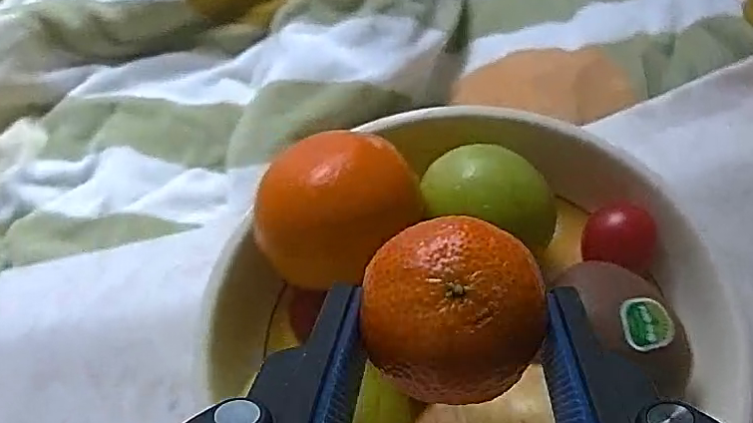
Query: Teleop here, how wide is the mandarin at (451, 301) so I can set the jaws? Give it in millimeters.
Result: 33 mm.
